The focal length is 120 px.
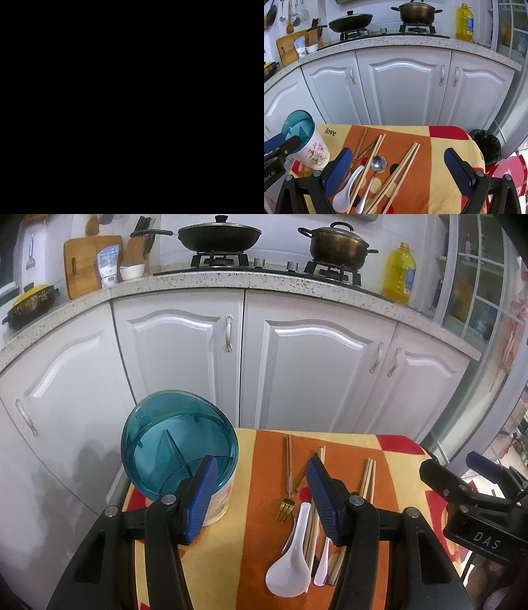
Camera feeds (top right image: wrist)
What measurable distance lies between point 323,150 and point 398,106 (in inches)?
19.12

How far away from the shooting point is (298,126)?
9.66 inches

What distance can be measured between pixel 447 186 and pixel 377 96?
554 mm

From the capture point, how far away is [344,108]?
744 mm

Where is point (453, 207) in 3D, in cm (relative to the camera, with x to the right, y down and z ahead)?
(13.0, 22.2, 15.8)

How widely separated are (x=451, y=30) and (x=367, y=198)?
3.949 feet

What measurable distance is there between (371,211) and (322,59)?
712 millimetres

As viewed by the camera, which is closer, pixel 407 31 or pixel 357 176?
pixel 357 176

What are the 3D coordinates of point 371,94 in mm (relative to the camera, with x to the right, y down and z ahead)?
(-136, -72, 642)

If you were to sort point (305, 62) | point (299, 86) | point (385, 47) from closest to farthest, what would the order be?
point (385, 47), point (305, 62), point (299, 86)

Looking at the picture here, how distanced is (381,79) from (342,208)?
1.822 feet

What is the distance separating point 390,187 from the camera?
219mm

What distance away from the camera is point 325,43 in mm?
894

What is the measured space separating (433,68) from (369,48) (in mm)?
308

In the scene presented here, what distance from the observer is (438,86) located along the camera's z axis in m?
0.56

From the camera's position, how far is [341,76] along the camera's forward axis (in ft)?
1.91

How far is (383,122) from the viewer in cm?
77.6

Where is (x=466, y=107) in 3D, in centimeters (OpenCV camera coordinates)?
(41.7, -0.7, 60.0)

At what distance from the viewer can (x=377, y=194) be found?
202mm

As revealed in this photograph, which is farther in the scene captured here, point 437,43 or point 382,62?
point 382,62

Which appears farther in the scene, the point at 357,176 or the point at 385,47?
the point at 385,47

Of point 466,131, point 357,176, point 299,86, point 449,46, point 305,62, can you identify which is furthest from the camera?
point 466,131

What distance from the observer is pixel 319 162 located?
9.31 inches
